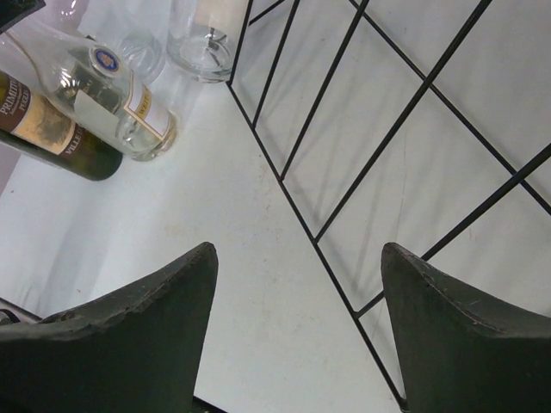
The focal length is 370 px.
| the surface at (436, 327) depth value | 8.5 cm. |
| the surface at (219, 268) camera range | 43.5 cm. |
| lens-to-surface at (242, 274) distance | 42.0 cm. |
